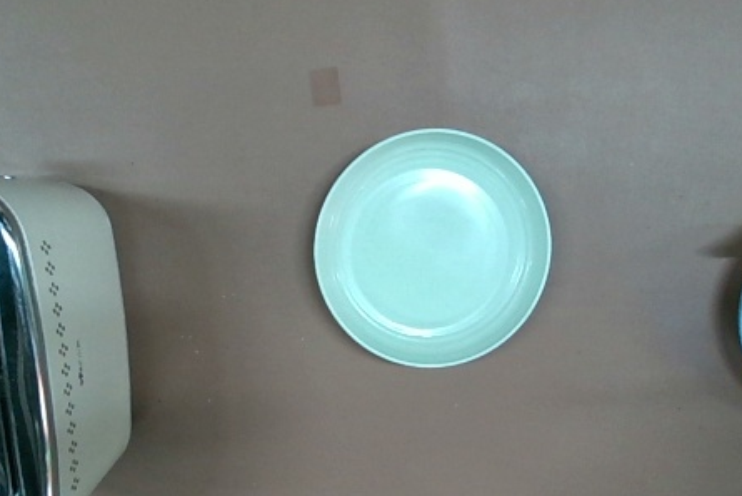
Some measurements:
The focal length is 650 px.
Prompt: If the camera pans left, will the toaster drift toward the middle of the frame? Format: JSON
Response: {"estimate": "yes"}

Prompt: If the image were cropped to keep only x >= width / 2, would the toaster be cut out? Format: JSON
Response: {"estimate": "yes"}

